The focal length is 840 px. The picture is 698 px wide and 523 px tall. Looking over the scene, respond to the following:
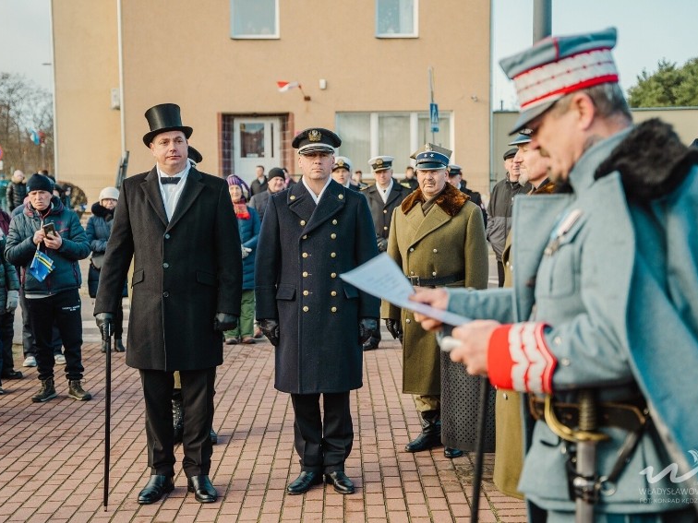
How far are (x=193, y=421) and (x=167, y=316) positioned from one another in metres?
0.71

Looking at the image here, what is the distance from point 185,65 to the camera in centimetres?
2320

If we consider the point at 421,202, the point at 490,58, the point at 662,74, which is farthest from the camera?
the point at 662,74

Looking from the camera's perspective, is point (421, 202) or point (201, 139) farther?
point (201, 139)

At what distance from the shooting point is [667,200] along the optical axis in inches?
87.3

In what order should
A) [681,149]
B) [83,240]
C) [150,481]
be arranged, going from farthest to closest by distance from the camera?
1. [83,240]
2. [150,481]
3. [681,149]

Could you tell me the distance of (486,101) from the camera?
77.0ft

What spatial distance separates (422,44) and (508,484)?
2022cm

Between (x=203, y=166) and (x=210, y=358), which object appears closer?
(x=210, y=358)

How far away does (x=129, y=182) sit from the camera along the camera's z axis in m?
5.66

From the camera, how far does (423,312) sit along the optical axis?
8.41ft

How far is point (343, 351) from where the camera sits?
563cm

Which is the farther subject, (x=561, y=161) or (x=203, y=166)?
(x=203, y=166)

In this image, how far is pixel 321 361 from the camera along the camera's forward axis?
18.3ft

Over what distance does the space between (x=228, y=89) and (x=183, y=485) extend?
61.9ft

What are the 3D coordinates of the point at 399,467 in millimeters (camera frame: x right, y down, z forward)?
(365, 1493, 6096)

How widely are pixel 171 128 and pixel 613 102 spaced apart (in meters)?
3.79

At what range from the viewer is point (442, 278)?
6374 millimetres

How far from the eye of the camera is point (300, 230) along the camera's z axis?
5664 mm

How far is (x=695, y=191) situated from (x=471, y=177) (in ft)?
71.0

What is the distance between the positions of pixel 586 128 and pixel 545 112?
5.2 inches

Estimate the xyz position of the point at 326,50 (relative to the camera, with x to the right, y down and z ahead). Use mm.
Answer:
(-628, -5859, 23275)

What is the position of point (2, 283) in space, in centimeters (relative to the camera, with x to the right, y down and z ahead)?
(-358, 23, 861)
